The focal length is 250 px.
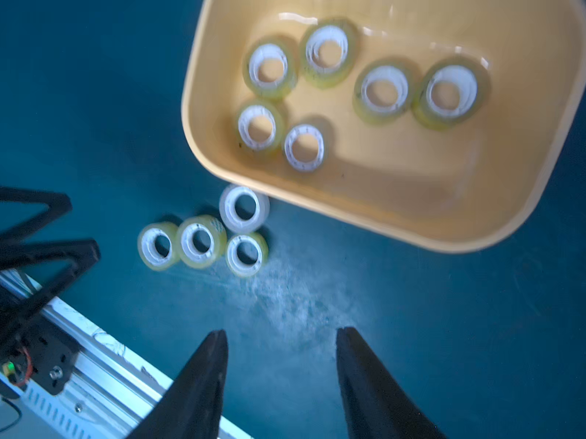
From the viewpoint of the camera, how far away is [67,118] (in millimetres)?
272

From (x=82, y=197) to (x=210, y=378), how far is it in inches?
12.33

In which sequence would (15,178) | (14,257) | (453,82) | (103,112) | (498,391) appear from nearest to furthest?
(14,257) < (453,82) < (498,391) < (103,112) < (15,178)

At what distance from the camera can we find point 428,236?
7.11 inches

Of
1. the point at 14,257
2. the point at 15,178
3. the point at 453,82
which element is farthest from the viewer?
the point at 15,178

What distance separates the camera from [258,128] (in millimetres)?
240

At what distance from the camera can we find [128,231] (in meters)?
0.272

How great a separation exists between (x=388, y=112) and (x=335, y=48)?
0.234 ft

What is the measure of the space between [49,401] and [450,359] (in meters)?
0.474

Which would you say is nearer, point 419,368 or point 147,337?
point 419,368

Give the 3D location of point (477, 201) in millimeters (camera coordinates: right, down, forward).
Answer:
(145, -14, 207)

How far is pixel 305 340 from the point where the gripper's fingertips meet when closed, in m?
0.173

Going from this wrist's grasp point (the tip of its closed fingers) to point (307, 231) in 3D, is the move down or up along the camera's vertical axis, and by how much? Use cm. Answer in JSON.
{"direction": "up", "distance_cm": 3.8}

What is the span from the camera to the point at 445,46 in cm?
20.5

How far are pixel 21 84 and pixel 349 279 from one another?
0.447 m

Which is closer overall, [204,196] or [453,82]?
[453,82]

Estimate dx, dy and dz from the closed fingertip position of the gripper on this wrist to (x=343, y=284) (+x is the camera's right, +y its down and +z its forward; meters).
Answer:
(0.055, 0.010, 0.150)

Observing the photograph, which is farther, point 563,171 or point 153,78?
point 153,78

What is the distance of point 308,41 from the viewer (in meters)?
0.212

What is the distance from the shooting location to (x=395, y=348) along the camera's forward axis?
245 mm

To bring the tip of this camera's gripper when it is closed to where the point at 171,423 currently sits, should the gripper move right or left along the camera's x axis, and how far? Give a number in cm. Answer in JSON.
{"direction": "left", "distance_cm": 2.1}

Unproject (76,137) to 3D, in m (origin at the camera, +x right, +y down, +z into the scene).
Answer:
(-0.259, -0.091, 0.272)

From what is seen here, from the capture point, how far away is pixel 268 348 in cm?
26.0

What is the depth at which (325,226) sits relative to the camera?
24.5 centimetres

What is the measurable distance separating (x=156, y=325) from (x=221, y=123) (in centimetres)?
22.4

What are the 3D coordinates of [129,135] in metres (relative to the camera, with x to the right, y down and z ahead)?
(-0.186, -0.089, 0.263)

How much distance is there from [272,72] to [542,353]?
12.98 inches
